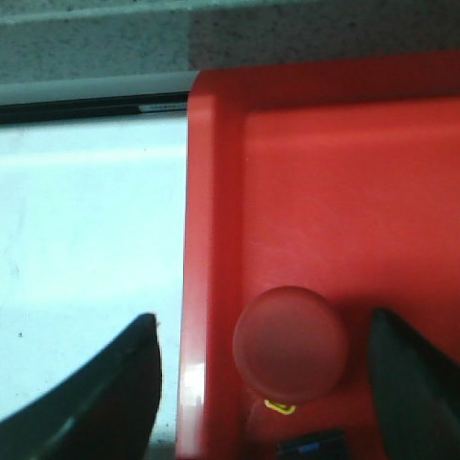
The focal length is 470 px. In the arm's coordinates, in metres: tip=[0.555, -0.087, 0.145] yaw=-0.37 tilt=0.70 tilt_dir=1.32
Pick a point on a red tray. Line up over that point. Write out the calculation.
Red tray: at (402, 182)
Spot straight below the gripper: (288, 356)
Gap right in the image: about 0.056 m
Gap up in the image: about 0.087 m
Image right, in the arm's axes = (cos(yaw), sin(yaw)) = (cos(-0.37), sin(-0.37)) = (0.932, -0.362)
Image up, in the arm's axes = (-sin(yaw), cos(yaw)) = (0.362, 0.932)
Move = gap right * image right + gap up * image up = 0.056 * (0.932, -0.362) + 0.087 * (0.362, 0.932) = (0.084, 0.061) m
Goal = tip + move = (0.555, -0.087) + (0.084, 0.061) = (0.639, -0.026) m
Distance to move = sqrt(0.084^2 + 0.061^2) = 0.104 m
Lined up before moving (within 0.02 m)? 0.104 >= 0.02, so no
